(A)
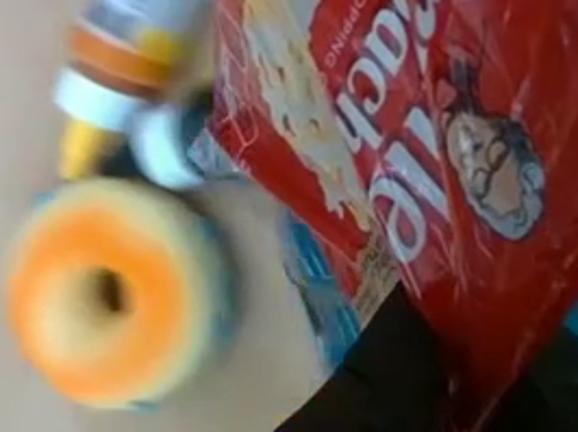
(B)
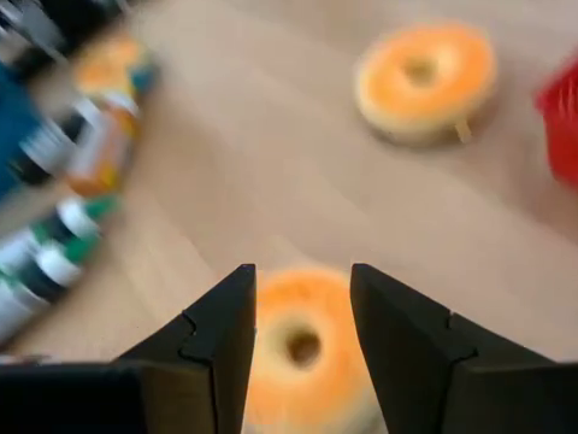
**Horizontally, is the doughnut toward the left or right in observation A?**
Left.

